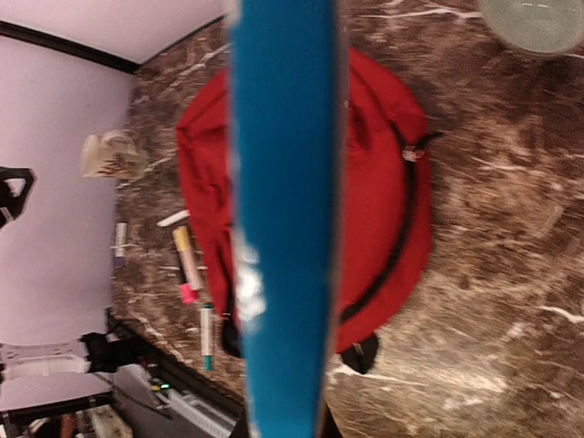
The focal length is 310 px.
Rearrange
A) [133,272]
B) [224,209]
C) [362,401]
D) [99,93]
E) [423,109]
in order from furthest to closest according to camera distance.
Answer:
[99,93], [133,272], [224,209], [423,109], [362,401]

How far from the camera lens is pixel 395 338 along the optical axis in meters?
0.322

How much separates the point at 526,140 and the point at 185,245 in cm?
52.7

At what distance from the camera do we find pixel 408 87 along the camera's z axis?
328 mm

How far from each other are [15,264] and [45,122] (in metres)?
0.371

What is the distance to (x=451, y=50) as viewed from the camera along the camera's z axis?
29.5 cm

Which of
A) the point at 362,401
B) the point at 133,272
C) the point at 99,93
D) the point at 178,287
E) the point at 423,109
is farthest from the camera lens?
the point at 99,93

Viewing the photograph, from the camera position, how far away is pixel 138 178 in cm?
67.0

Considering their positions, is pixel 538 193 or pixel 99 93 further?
pixel 99 93

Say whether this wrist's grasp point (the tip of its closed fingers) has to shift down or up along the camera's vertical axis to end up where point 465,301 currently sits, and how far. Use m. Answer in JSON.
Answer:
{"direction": "down", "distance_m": 0.033}

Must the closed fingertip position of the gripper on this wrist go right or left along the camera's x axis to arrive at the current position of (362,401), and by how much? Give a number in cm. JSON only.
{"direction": "right", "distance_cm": 2.0}

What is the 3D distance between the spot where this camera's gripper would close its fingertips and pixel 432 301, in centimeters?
26.4

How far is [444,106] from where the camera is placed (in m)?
0.302

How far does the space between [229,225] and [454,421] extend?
383mm

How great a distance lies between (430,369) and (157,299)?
1.751 ft

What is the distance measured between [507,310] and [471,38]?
306mm

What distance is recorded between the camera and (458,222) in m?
0.291

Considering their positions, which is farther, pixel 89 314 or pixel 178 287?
pixel 89 314

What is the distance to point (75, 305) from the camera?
717 millimetres

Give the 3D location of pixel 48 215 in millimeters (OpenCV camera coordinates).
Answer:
(-610, -10, 656)

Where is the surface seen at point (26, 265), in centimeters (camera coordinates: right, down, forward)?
(-65.5, 11.8, 60.3)

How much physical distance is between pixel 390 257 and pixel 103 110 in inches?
33.83

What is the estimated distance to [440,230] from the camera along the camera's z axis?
11.93 inches

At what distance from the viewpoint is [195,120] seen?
463mm

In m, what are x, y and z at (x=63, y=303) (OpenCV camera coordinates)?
(-0.599, 0.228, 0.686)

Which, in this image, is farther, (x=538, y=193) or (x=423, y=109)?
(x=423, y=109)

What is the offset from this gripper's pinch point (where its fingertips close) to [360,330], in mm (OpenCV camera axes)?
(82, 66, 218)
